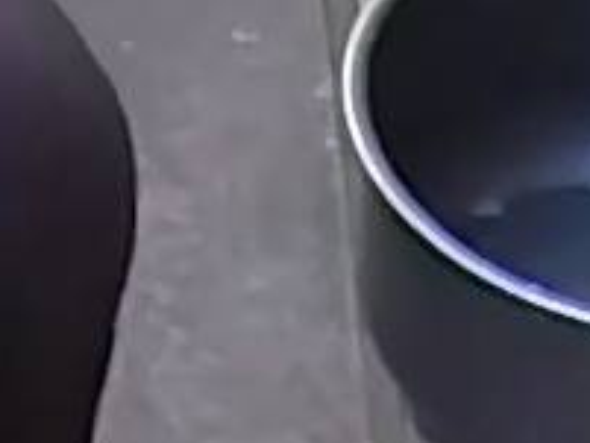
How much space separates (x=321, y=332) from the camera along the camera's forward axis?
980 mm

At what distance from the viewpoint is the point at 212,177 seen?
1.050 metres

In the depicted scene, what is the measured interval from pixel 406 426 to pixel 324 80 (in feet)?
1.326

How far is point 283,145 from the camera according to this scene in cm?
108.1

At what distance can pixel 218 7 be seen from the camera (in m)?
1.179

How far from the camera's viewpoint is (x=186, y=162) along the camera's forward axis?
105.0cm

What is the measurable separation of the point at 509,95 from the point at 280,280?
221 millimetres

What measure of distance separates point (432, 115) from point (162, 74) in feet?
0.867

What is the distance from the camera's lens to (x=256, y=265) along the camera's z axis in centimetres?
101.0

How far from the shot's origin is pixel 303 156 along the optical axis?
42.26 inches

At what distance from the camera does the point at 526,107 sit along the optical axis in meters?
0.840

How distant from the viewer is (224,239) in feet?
3.335

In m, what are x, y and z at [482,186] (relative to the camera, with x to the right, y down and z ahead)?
(0.084, -0.016, 0.854)

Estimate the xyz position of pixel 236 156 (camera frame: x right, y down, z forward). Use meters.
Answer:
(-0.032, -0.036, 1.063)

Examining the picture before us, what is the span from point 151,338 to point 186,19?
0.816 feet

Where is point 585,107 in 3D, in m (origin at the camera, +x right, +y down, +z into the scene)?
(0.127, -0.050, 0.835)
